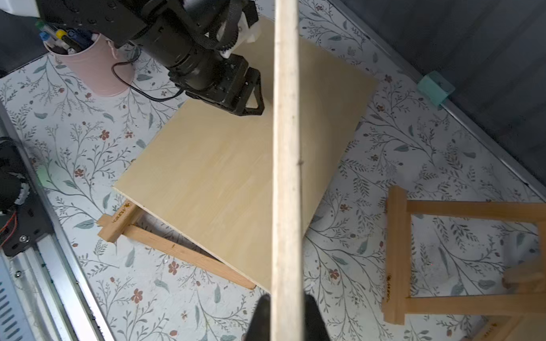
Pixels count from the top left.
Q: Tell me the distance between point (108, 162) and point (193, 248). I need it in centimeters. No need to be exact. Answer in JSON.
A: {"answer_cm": 23}
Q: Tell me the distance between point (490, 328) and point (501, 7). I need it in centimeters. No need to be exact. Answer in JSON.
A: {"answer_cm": 45}
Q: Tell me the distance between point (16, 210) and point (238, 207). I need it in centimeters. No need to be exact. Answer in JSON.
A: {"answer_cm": 38}
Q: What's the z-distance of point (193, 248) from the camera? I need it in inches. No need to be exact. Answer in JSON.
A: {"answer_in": 18}
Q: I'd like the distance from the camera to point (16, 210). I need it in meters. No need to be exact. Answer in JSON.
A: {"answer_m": 0.48}
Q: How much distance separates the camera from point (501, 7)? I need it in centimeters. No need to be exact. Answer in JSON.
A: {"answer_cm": 39}
